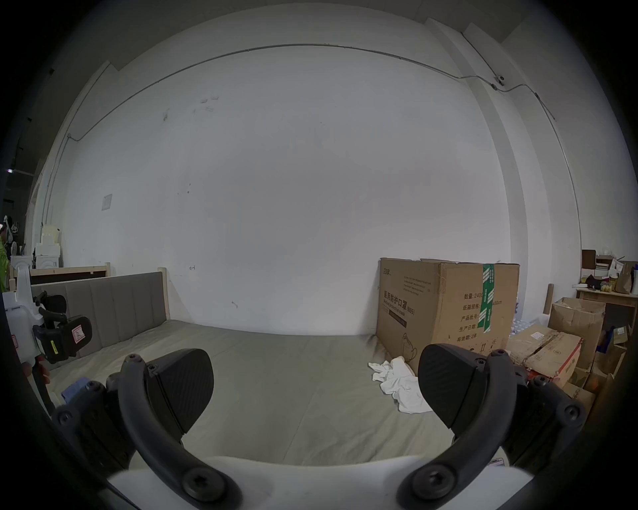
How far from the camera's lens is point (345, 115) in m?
1.135

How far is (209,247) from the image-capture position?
1135 mm

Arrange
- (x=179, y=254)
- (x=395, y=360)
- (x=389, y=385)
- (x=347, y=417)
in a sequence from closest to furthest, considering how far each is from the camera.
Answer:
(x=347, y=417), (x=389, y=385), (x=395, y=360), (x=179, y=254)

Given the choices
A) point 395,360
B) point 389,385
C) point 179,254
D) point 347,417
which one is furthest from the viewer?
point 179,254

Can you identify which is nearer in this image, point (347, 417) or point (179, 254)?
point (347, 417)

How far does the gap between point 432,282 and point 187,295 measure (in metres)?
1.464

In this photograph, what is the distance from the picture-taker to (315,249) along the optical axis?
1.147 meters

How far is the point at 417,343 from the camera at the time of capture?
2.061ft

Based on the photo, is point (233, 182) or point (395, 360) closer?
point (395, 360)

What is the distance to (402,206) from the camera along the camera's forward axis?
3.765 ft

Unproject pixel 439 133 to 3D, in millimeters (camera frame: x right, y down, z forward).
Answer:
(991, -1003, 1130)

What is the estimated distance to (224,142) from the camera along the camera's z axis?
112.9 cm

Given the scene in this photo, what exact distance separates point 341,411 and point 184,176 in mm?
1701

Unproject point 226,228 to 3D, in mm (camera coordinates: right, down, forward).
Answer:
(-610, -177, 1137)

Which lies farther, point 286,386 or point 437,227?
point 437,227

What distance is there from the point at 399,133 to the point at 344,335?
149.4cm

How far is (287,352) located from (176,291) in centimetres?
95.7

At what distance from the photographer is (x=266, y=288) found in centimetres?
114.3

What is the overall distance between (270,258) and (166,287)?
876mm

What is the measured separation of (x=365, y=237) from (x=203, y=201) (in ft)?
3.711

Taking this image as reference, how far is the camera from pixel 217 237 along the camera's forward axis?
3.726 ft

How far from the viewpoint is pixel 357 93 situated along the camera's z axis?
3.713ft

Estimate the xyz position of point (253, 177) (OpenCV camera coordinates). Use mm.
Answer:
(-434, -520, 1136)
